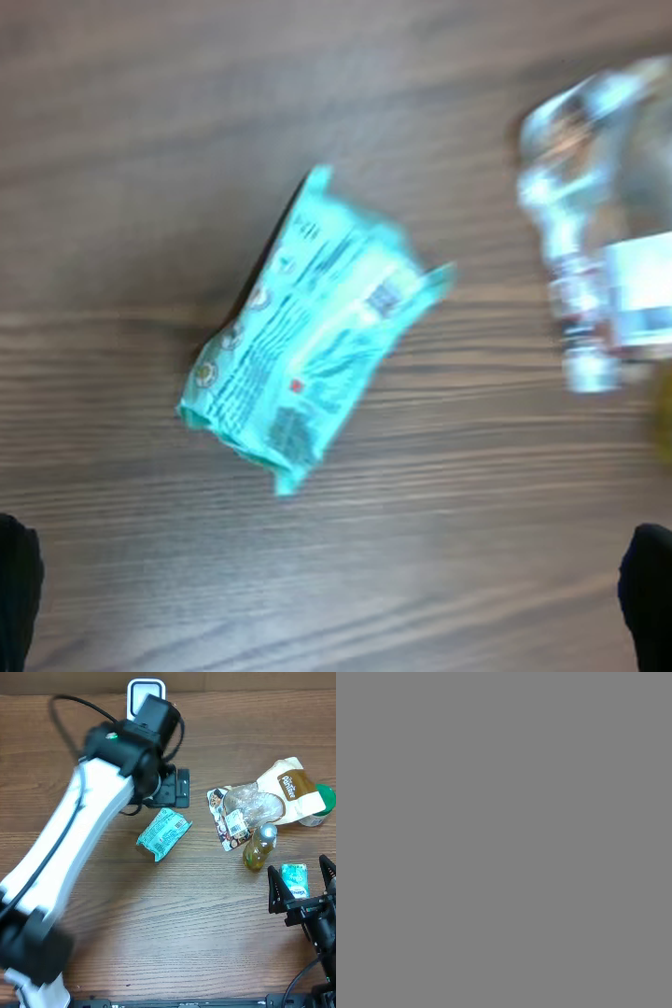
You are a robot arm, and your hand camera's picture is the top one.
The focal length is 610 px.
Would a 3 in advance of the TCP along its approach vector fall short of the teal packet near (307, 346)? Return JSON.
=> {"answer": true}
